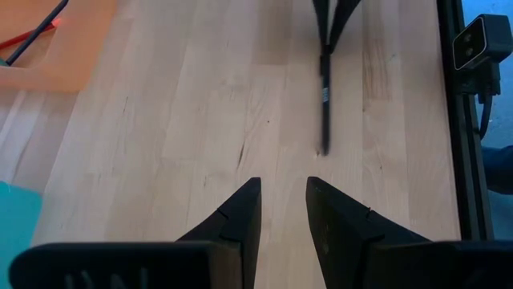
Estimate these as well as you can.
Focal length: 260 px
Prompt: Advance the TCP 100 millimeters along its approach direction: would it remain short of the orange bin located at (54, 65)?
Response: Yes

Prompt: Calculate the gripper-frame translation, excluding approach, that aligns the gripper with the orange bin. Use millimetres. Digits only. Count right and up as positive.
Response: (-258, 43)

